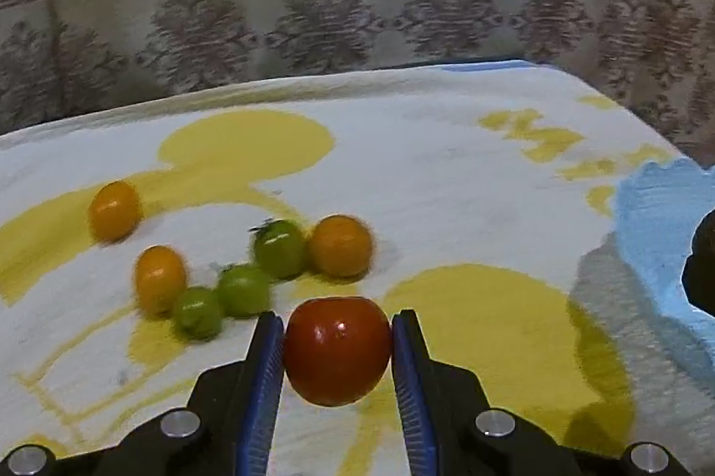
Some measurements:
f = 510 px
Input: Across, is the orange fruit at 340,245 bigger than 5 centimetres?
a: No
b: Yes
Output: a
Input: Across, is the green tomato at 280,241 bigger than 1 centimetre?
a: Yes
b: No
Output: a
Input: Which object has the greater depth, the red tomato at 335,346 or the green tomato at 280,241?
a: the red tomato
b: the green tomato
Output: b
